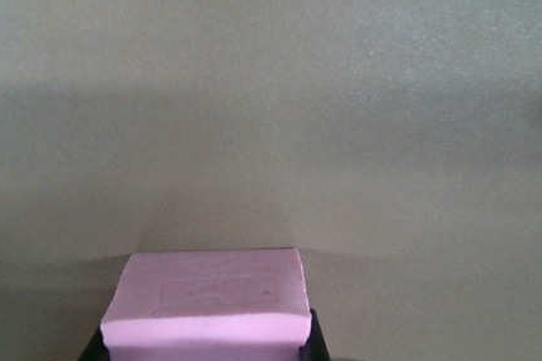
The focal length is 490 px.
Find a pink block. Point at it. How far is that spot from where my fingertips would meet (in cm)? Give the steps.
Where the fingertips would meet: pixel (210, 332), depth ≈ 16.4 cm
Pink block: pixel (204, 329), depth ≈ 12.9 cm
Forward = object depth - fingertip depth = 12.9 - 16.4 = -3.5 cm
Right of the fingertips ≈ 0.1 cm
Down from the fingertips ≈ -1.3 cm
Total distance = √(forward² + right² + down²) = √((-3.5)² + 0.1² + (-1.3)²) = 3.7 cm
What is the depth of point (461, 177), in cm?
18.5
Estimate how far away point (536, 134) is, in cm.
18.2
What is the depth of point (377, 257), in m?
0.188
